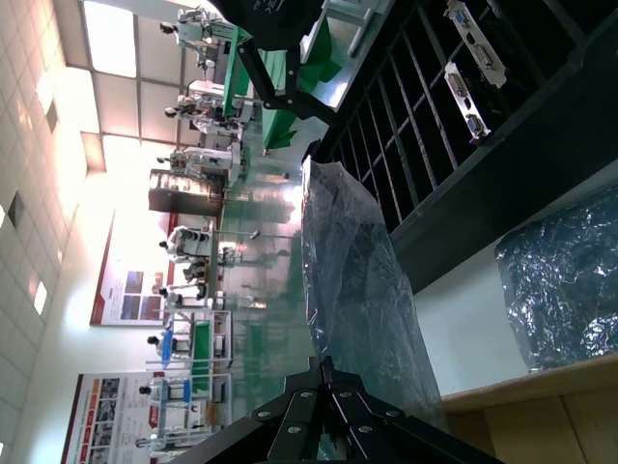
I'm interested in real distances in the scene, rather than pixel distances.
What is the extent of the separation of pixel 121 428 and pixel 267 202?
14.575 ft

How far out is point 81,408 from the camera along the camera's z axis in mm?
6042

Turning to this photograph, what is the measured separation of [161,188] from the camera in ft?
22.728

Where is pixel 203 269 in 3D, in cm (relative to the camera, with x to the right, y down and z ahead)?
(-134.1, 50.4, 492.6)

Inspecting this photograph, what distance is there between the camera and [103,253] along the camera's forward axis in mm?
7221

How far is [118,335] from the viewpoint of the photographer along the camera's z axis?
6.675 m

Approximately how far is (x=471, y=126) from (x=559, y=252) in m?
0.183

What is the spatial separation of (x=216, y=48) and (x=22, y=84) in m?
2.703

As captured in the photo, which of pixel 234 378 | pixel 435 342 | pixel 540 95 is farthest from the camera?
pixel 234 378

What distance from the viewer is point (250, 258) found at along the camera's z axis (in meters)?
5.645

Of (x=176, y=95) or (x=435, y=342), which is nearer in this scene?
(x=435, y=342)

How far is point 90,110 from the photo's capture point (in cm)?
693.2

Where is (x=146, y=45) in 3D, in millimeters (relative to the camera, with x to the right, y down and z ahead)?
(-2560, -2945, 6002)

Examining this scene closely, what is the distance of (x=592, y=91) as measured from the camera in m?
0.297

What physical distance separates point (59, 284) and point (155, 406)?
284.3 centimetres

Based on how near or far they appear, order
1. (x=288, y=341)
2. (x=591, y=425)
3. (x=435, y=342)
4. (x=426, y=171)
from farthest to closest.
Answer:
1. (x=288, y=341)
2. (x=435, y=342)
3. (x=426, y=171)
4. (x=591, y=425)

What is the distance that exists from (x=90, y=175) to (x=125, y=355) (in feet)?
12.680

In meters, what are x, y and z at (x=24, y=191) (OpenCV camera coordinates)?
(-4.091, -0.558, 5.439)

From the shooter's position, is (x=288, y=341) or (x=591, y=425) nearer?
(x=591, y=425)

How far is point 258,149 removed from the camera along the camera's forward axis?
18.741ft

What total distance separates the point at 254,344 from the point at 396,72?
4.952 meters

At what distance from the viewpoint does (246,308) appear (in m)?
5.681

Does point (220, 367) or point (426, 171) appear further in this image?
point (220, 367)
